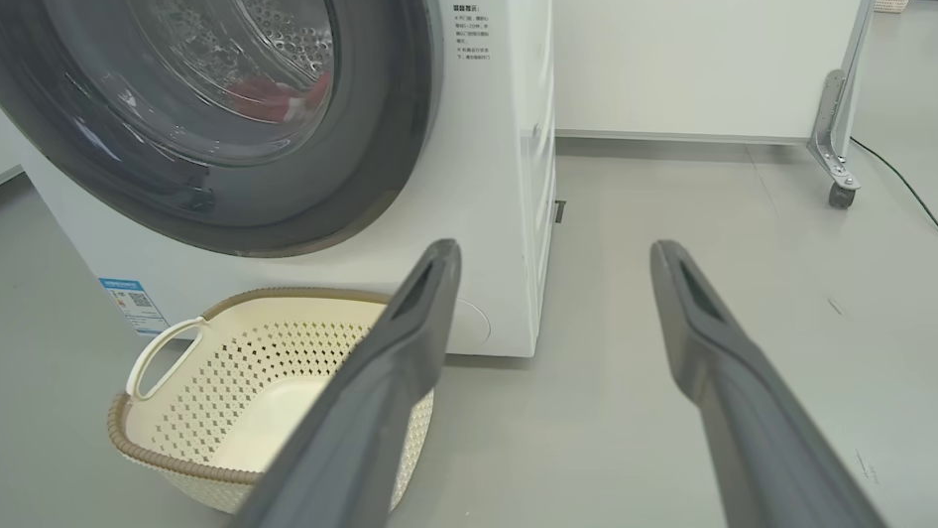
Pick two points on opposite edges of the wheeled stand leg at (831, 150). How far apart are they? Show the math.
True span: about 24.5 cm
Edge pixels: (823, 87), (839, 207)
Apparent span = sqrt((839 - 823)^2 + (207 - 87)^2) = 121 px
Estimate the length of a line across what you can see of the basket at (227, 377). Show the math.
True span: about 21.7 cm
Edge pixels: (159, 471), (294, 288)
Apparent span = sqrt((294 - 159)^2 + (471 - 288)^2) = 227 px
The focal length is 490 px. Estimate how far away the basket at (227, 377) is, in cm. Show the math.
Depth = focal length * true span / apparent span = 490 * 21.7 / 227 = 46.8 cm
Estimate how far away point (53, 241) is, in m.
0.891
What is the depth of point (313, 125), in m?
0.444
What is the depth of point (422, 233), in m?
0.509
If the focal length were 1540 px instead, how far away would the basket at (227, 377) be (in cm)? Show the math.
Depth = focal length * true span / apparent span = 1540 * 21.7 / 227 = 147.2 cm
